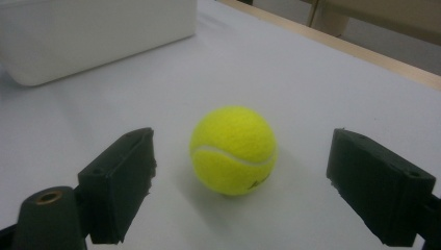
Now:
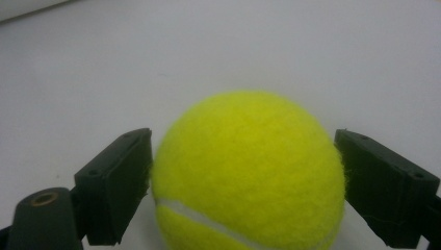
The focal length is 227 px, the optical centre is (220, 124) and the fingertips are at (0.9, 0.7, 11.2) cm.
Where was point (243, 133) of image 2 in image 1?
[231, 118]
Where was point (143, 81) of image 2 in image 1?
[171, 105]
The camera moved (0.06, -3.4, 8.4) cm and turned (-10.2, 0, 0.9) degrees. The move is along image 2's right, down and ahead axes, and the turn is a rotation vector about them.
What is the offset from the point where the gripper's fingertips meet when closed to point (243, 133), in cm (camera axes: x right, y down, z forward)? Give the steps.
Match in image 1: (231, 118)
Lens distortion: small
Without the rotation = (231, 118) rotated by (10.2, 0, -0.9) degrees = (231, 77)
Parallax in y = 77 - 133 = -56 px
Pixels from centre = 77 - 124 = -47 px
Depth = (focal length · move down - pixels from centre · move ahead) / parallax = (227 · (-3.4) - (-47) · 8.4) / (-56) = (-771.8 - (-394.8)) / (-56) = -377 / (-56) = 6.7 cm
Right of the camera = (x - centre x) · depth / focal length = (243 - 220) · 6.7 / 227 = 0.7 cm
Down from the camera = (y - centre y) · depth / focal length = (133 - 124) · 6.7 / 227 = 0.3 cm
Offset = (right, down, depth) - fingertips = (0.7, 0.3, 6.7) - (0.9, 0.7, 11.2) = (-0.2, -0.4, -4.5) cm
Between the fingers? maybe
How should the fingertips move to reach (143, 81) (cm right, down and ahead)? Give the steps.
Match in image 1: (171, 105)
Lens distortion: small
Without the rotation = (171, 105) rotated by (10.2, 0, -0.9) degrees = (169, 64)
Parallax in x = 169 - 143 = 26 px
Pixels from centre = 169 - 220 = -51 px
Depth = (focal length · move right - pixels from centre · move ahead) / parallax = (227 · 0.06 - (-51) · 8.4) / 26 = (13.62 - (-428.4)) / 26 = 442.02 / 26 = 17.0 cm
Right of the camera = (x - centre x) · depth / focal length = (143 - 220) · 17.0 / 227 = -5.8 cm
Down from the camera = (y - centre y) · depth / focal length = (81 - 124) · 17.0 / 227 = -3.2 cm
Offset = (right, down, depth) - fingertips = (-5.8, -3.2, 17.0) - (0.9, 0.7, 11.2) = (-6.7, -3.9, 5.8) cm
Between the fingers? no
